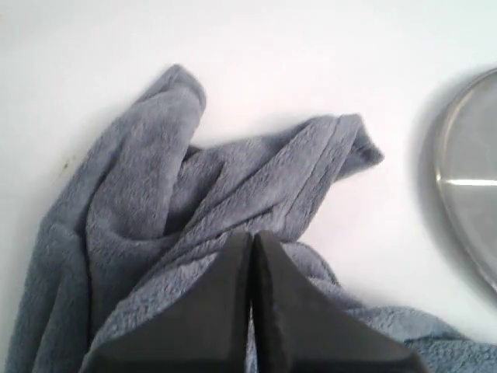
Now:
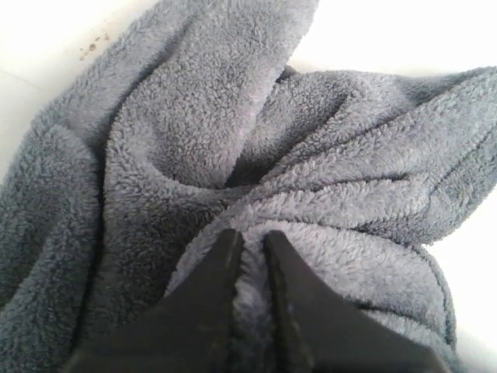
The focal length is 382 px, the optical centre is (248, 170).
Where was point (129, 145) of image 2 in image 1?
[98, 224]
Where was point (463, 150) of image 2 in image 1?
[303, 179]
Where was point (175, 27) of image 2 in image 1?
[115, 146]
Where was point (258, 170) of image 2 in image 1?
[182, 219]
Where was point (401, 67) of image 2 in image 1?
[271, 128]
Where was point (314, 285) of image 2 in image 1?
on the gripper
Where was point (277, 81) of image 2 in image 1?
[184, 161]
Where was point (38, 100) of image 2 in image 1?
[42, 211]
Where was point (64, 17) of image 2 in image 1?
[50, 155]
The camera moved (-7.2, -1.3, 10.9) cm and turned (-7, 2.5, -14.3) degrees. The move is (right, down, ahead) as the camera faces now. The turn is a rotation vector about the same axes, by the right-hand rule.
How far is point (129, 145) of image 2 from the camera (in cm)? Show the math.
Match in image 1: (98, 224)
Lens distortion: small
With the camera's turn undone = (98, 224) rotated by (7, -2.5, 14.3) degrees = (76, 137)
Parallax in x = 76 − 129 = -53 px
Pixels from centre = 76 − 248 = -172 px
Depth = (focal length × move right − pixels from centre × move ahead) ÷ parallax = (382 × (-7.2) − (-172) × 10.9) ÷ (-53) = (-2750.4 − (-1874.8)) ÷ (-53) = -875.6 ÷ (-53) = 16.5 cm
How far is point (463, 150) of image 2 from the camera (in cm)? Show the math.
Match in image 1: (303, 179)
Lens distortion: small
With the camera's turn undone = (303, 179) rotated by (7, -2.5, 14.3) degrees = (288, 144)
Parallax in x = 288 − 463 = -175 px
Pixels from centre = 288 − 248 = 40 px
Depth = (focal length × move right − pixels from centre × move ahead) ÷ parallax = (382 × (-7.2) − 40 × 10.9) ÷ (-175) = (-2750.4 − 436) ÷ (-175) = -3186.4 ÷ (-175) = 18.2 cm
